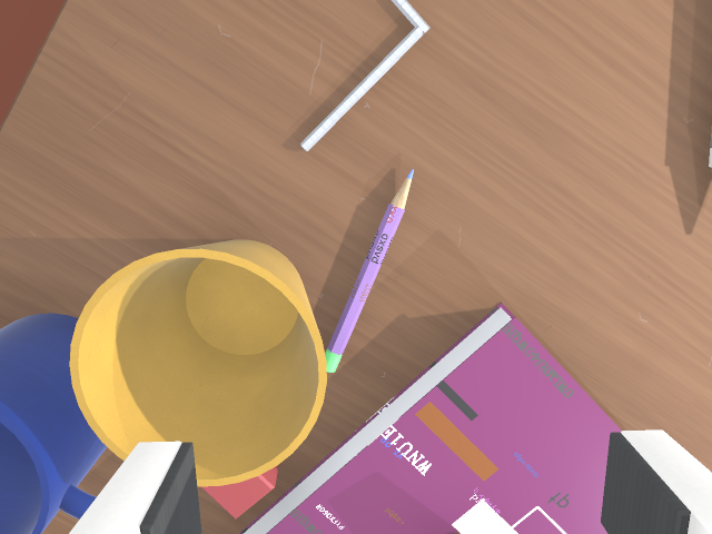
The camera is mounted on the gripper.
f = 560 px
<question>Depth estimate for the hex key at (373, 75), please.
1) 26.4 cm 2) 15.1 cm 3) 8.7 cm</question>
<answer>1</answer>
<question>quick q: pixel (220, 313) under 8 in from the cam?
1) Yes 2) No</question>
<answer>2</answer>
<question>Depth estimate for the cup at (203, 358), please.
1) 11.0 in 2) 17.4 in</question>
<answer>1</answer>
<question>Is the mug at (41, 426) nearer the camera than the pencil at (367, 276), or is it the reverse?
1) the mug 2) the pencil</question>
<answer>1</answer>
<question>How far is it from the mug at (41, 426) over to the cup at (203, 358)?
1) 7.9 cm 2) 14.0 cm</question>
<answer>1</answer>
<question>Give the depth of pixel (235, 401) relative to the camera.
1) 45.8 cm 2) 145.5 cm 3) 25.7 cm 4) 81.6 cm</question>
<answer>3</answer>
